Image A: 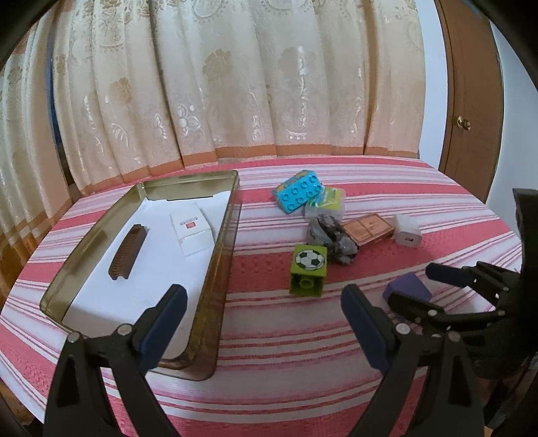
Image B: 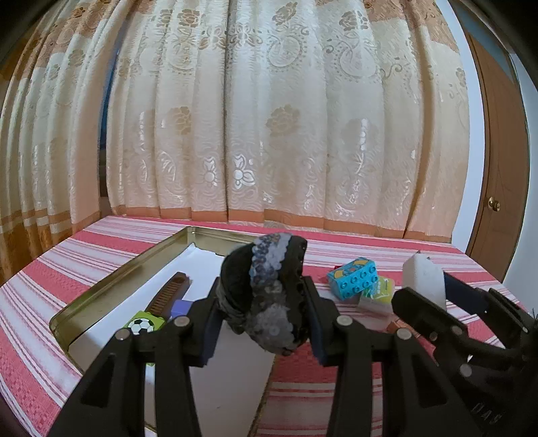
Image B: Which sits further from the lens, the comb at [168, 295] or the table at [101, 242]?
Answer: the table
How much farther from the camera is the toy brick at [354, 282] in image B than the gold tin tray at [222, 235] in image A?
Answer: 0.059 m
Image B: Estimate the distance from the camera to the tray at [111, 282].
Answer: around 0.179 m
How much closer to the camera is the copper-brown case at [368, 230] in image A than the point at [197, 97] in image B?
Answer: 0.148 m
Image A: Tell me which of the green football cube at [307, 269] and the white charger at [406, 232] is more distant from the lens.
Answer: the white charger
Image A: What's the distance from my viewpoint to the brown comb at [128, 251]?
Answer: around 0.214 m
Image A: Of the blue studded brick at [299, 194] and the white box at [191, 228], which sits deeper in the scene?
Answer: the blue studded brick
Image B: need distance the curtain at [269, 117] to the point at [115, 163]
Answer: around 0.446 m
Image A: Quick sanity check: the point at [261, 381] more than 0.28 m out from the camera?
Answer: nope
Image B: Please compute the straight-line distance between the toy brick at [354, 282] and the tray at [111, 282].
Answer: around 0.298 m
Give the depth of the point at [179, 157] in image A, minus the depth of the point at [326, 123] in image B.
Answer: 0.066 m
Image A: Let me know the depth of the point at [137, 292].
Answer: around 0.185 m
